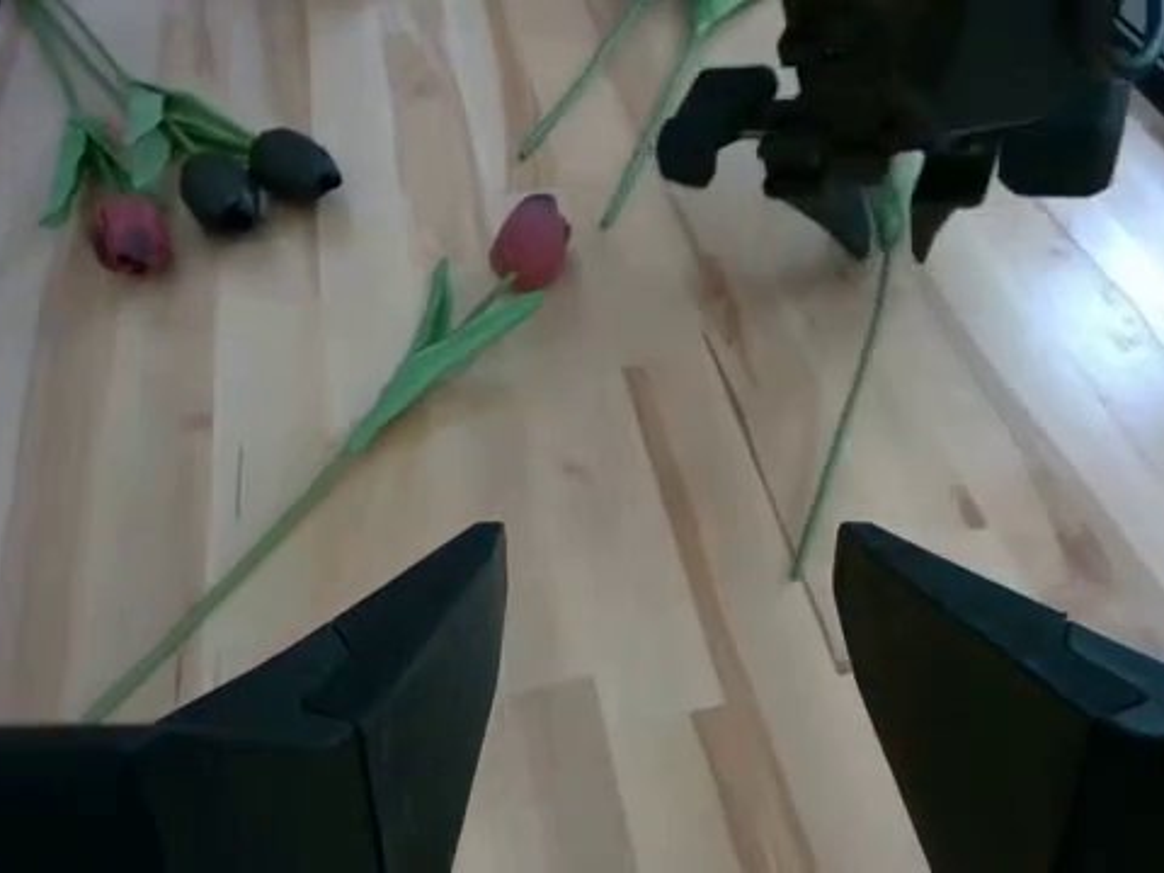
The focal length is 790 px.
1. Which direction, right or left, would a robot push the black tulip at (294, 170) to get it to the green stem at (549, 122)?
right
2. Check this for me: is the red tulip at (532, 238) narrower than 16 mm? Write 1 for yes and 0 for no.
0
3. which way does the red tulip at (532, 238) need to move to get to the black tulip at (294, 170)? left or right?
left
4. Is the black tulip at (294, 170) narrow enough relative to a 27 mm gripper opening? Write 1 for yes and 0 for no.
0
